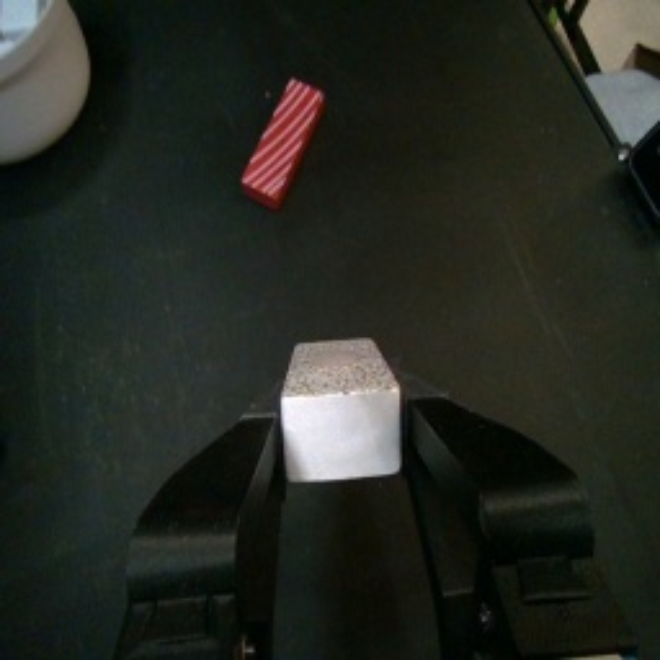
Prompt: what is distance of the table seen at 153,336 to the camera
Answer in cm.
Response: About 23.7 centimeters.

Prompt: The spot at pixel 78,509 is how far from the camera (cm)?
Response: About 20.5 centimeters.

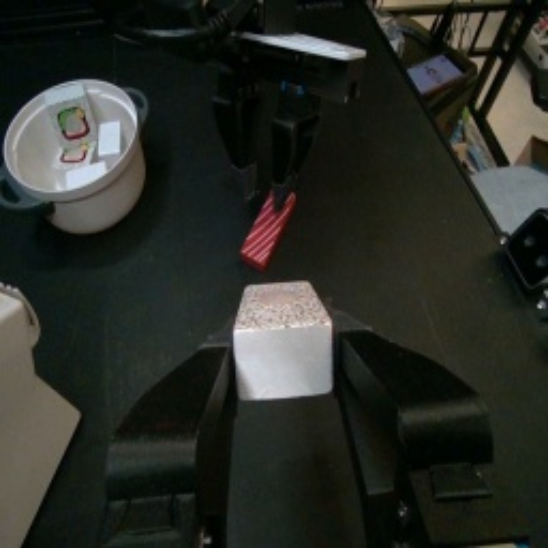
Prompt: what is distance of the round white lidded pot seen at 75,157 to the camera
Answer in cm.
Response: About 34.8 centimeters.

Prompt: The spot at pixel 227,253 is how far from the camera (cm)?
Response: About 33.1 centimeters.

